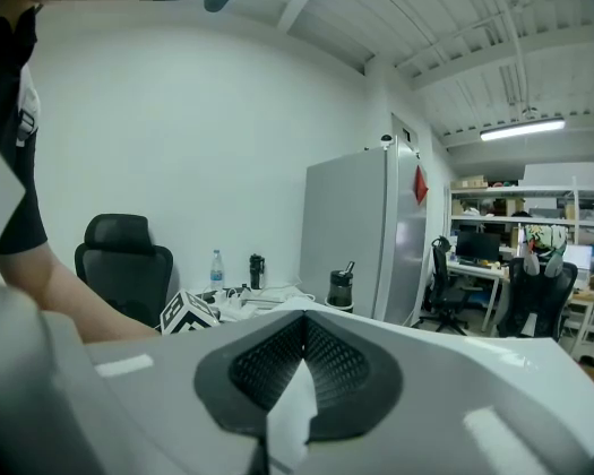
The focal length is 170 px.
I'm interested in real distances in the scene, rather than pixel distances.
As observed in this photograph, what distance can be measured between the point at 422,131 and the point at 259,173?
1.781 meters

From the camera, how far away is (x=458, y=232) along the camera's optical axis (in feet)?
6.170

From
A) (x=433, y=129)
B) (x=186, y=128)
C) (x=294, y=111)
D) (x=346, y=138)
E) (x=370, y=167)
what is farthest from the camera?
(x=433, y=129)

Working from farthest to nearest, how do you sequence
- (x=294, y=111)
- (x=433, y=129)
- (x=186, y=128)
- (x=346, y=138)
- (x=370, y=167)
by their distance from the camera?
(x=433, y=129) > (x=346, y=138) > (x=294, y=111) > (x=186, y=128) > (x=370, y=167)

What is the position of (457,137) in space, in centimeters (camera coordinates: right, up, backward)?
(271.5, 167.4, -190.0)

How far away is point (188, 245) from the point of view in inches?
32.79

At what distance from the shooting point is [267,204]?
3.260ft

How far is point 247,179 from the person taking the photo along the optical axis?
0.925 m

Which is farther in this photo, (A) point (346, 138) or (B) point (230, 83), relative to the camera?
(A) point (346, 138)

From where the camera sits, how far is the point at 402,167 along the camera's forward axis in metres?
0.554

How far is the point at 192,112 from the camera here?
73.4 centimetres

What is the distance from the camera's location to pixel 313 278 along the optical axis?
920 millimetres

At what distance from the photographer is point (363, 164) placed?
65.6 cm

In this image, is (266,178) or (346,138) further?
(346,138)

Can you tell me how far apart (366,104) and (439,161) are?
1.830 meters

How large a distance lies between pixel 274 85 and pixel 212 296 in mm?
1319

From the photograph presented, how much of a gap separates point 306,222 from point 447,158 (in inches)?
127.74

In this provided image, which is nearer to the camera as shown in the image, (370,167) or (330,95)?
(370,167)

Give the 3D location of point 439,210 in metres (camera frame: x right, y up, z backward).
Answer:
(2.146, 0.377, -2.066)

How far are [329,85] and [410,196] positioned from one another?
1.182 meters

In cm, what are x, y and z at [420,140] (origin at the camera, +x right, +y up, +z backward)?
(125.5, 98.1, -133.2)

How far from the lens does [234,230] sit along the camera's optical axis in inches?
36.63

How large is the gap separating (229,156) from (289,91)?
2.135 ft
